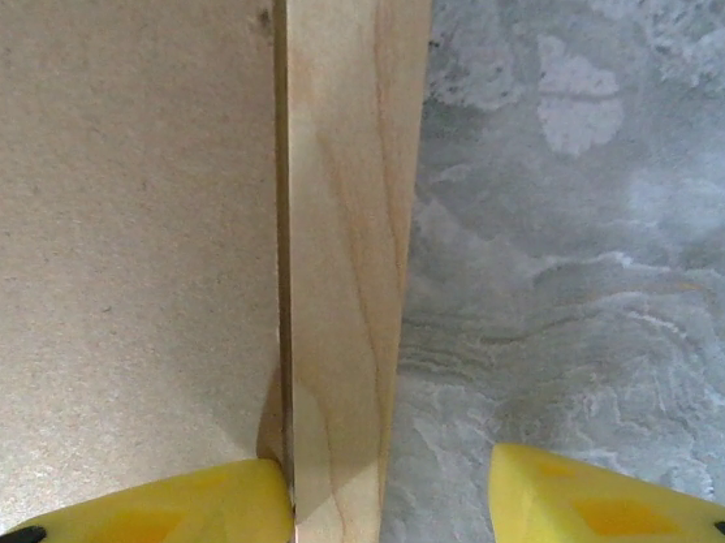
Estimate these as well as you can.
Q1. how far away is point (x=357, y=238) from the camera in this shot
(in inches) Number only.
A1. 2.9

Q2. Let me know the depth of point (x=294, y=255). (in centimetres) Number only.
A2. 7.5

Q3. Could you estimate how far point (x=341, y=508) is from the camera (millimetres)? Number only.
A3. 98

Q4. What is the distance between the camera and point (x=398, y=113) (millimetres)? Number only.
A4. 68

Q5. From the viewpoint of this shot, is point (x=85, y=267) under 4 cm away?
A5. No

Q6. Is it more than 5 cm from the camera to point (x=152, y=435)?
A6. Yes

